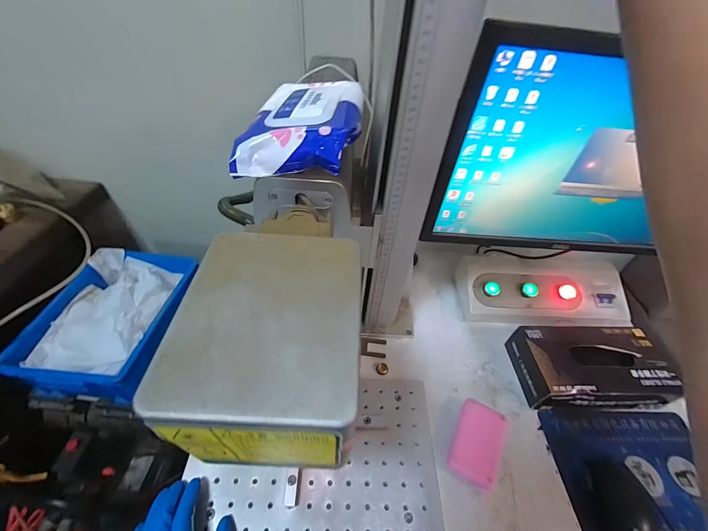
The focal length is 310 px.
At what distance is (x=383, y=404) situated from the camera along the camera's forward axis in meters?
0.490

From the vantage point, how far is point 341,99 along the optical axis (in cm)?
30.0

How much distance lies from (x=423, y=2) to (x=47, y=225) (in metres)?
0.919

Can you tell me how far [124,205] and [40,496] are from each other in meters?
0.732

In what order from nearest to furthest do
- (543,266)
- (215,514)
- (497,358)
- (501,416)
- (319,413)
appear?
(319,413) → (215,514) → (501,416) → (497,358) → (543,266)

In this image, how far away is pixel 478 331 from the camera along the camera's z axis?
0.602m

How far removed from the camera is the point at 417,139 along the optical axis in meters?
0.322

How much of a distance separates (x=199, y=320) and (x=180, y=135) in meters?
0.981

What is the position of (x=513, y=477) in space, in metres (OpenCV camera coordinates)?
(0.225, 0.300, 0.438)

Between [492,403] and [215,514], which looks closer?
[215,514]

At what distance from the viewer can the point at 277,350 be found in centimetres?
15.4

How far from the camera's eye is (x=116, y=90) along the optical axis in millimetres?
835

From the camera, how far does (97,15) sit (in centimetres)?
77.1

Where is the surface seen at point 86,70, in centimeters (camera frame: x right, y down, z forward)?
(-69.3, -50.7, 80.1)

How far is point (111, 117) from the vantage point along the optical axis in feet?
2.794

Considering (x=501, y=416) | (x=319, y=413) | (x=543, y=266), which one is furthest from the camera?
(x=543, y=266)

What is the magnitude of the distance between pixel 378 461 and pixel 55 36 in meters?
1.165

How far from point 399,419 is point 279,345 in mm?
391

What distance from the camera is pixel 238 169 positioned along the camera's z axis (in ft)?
0.839

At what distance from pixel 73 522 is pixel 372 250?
86.5 centimetres

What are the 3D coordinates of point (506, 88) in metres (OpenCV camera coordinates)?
(0.159, -0.184, 0.321)

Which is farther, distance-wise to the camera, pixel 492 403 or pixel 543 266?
pixel 543 266
